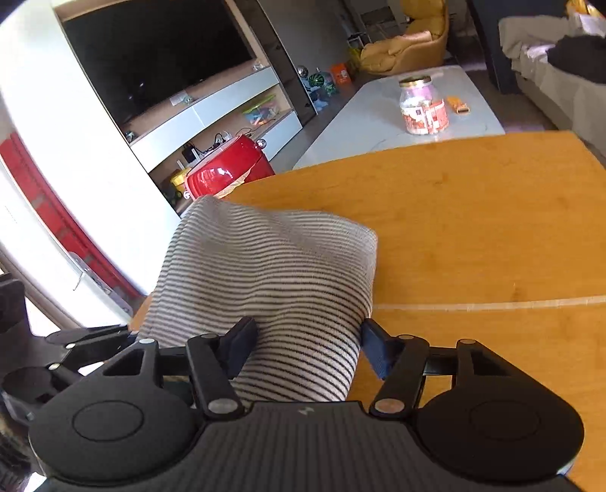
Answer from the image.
How far is the red appliance at <227, 170> from where the picture was taken? (Unit: mm) Return JSON. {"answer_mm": 738}
Can you tell how far the spot at <247, 227> is from the camera? (Unit: mm) Return JSON. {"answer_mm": 192}
is the spot at <439, 337> closer than 300 millimetres to the camera
Return JSON. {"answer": true}
farther from camera: the spot at <101, 61> than the spot at <402, 386>? Return JSON. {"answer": true}
Which of the spot at <533, 343> and the spot at <353, 70> is at the greater distance from the camera? Return JSON. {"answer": "spot at <353, 70>"}
